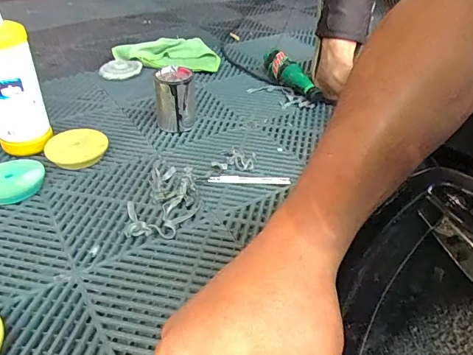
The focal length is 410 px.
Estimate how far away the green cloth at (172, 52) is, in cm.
104.7
